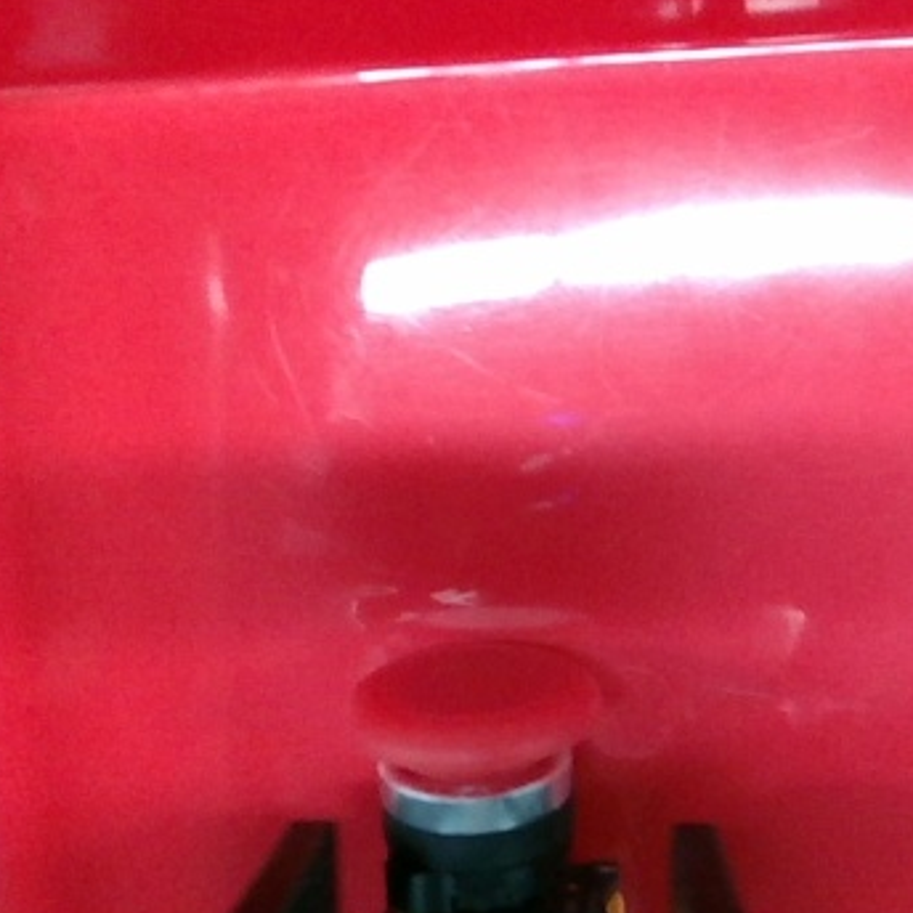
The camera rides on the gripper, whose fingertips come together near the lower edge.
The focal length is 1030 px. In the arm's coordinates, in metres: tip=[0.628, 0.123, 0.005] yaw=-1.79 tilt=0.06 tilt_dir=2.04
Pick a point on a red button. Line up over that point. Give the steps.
Red button: at (479, 832)
Where the gripper would land: (501, 875)
Error right in the image: about -0.001 m
Error up in the image: about 0.016 m
Image right, in the arm's axes = (cos(yaw), sin(yaw)) = (cos(-1.79), sin(-1.79)) = (-0.217, -0.976)
Image up, in the arm's axes = (-sin(yaw), cos(yaw)) = (0.976, -0.217)
Move = error right * image right + error up * image up = -0.001 * (-0.217, -0.976) + 0.016 * (0.976, -0.217) = (0.016, -0.002) m
New position = tip + move = (0.628, 0.123) + (0.016, -0.002) = (0.644, 0.121) m
Distance to move = sqrt(0.016^2 + (-0.002)^2) = 0.016 m
Lined up already (within 0.02 m)? 0.016 < 0.02, so yes
